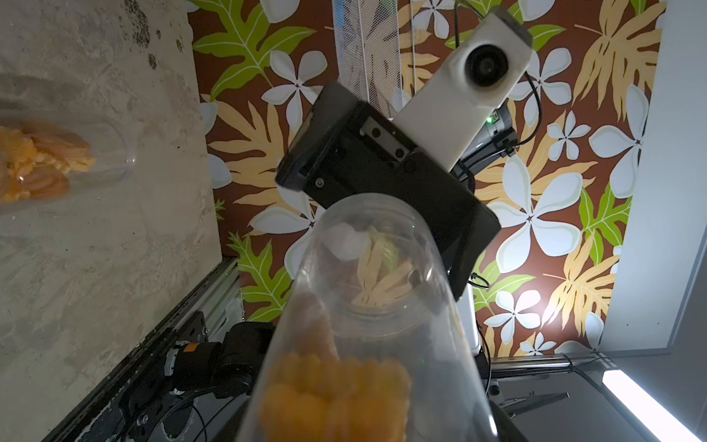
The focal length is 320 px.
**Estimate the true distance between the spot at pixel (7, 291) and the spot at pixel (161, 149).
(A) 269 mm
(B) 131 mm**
(A) 269 mm

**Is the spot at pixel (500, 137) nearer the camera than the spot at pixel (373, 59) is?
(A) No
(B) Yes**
(B) Yes

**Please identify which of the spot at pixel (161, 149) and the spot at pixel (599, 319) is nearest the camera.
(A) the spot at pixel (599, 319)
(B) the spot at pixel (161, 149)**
(B) the spot at pixel (161, 149)

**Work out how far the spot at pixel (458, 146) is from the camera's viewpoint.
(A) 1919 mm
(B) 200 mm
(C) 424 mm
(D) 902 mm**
(B) 200 mm

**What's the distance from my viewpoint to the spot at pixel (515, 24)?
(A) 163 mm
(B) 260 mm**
(A) 163 mm

